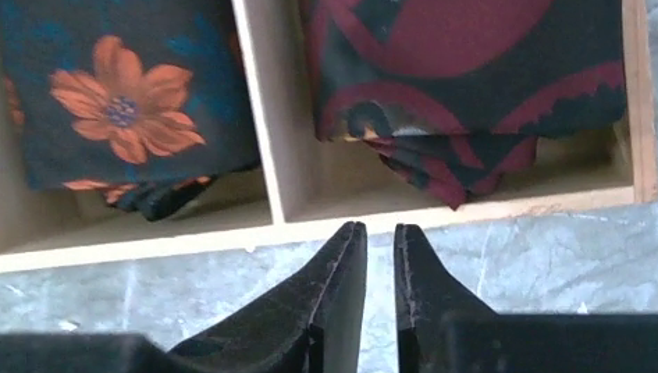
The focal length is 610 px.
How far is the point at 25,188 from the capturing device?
0.234m

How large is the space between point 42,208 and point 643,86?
21.3 centimetres

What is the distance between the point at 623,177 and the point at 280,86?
11.0 cm

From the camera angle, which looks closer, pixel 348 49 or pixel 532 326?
pixel 532 326

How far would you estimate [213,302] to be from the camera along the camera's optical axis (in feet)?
0.870

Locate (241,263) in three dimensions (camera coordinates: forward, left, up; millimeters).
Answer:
(257, 35, -32)

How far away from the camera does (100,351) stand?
0.115 ft

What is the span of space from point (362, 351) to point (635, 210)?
0.397 feet

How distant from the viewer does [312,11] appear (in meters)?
0.179

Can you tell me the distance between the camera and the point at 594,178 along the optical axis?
0.584 ft

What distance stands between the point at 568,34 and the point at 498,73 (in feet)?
0.068

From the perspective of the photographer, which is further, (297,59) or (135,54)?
(297,59)

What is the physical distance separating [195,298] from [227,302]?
15 millimetres

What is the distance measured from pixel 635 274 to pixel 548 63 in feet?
0.346

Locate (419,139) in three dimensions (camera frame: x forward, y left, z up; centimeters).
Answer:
(17.4, -2.7, 1.4)

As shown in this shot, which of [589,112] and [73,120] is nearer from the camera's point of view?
[589,112]

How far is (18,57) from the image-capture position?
0.202 meters

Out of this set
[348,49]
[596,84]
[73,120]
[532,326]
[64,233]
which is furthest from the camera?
[64,233]

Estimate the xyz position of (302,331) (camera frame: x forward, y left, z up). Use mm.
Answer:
(82, 3, -19)

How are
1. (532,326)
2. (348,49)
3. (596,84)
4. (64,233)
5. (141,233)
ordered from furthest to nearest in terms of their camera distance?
(64,233), (141,233), (348,49), (596,84), (532,326)

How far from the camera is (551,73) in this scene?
15.5cm

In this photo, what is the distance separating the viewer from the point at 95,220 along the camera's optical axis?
0.815ft

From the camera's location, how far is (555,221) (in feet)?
0.717
